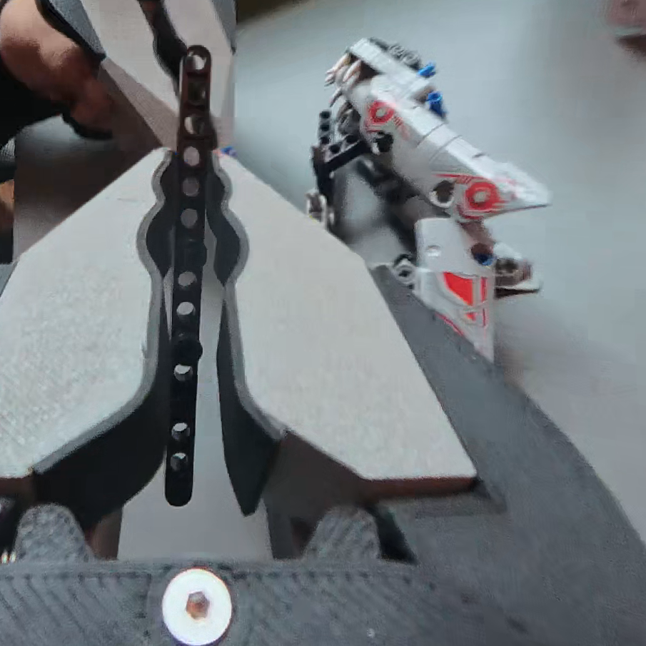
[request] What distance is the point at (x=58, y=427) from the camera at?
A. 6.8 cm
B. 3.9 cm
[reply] A
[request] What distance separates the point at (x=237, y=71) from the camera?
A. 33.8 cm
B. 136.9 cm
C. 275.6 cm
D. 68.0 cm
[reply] A
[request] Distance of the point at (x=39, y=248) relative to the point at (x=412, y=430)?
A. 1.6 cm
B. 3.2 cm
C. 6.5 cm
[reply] C
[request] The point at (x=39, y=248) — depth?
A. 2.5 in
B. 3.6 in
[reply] B
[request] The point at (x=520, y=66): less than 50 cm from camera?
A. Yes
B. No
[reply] A
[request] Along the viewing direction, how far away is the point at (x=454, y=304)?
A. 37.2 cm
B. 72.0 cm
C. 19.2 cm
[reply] C
